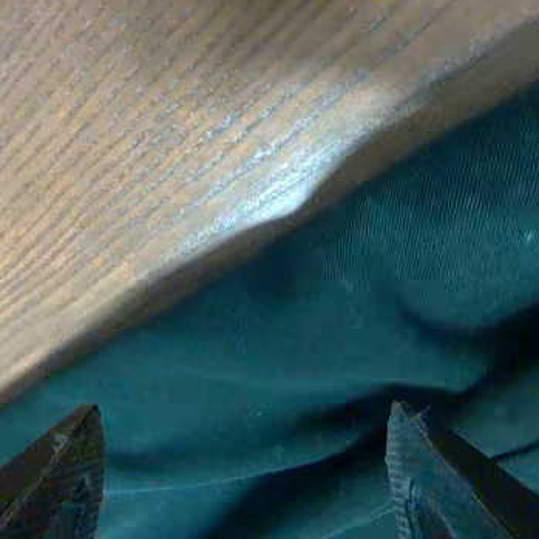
Input: How far is the fabric at (x=505, y=292) from where the fingertips are?
A: 3.4 cm
B: 17.3 cm
C: 5.8 cm
D: 10.0 cm
Output: D
